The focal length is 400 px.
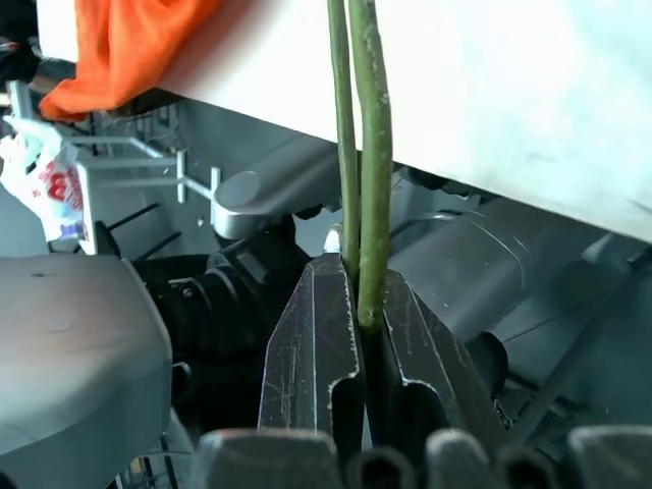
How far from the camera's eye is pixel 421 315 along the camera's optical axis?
2.70 inches

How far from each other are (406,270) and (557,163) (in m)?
0.210

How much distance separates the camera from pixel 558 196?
0.133 metres

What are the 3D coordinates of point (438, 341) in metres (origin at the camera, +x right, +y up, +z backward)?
(0.019, -0.016, -0.064)

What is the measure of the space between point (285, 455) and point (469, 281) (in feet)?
1.020

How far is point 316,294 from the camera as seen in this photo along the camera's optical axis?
0.232 feet

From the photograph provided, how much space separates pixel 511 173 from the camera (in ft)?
0.465

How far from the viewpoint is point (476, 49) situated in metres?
0.137

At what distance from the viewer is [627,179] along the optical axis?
0.120 meters

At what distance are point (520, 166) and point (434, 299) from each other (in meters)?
0.195

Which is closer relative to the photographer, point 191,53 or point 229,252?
point 191,53

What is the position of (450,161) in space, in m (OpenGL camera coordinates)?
(0.050, 0.031, -0.155)

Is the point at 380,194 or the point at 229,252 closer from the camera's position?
the point at 380,194

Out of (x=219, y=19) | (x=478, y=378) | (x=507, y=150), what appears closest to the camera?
(x=478, y=378)

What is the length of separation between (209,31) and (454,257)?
24.6cm

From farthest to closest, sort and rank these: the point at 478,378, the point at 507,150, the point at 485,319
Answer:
the point at 485,319 → the point at 507,150 → the point at 478,378

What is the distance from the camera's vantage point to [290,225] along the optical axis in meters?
0.493

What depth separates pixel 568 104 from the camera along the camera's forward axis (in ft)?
0.407

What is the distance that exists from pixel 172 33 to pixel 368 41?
210mm

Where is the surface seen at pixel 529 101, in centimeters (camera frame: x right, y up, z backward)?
(6.9, 4.6, -13.1)

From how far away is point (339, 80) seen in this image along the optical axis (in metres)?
0.085

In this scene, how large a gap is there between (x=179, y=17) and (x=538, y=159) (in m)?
0.199

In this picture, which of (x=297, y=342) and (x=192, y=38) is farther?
(x=192, y=38)
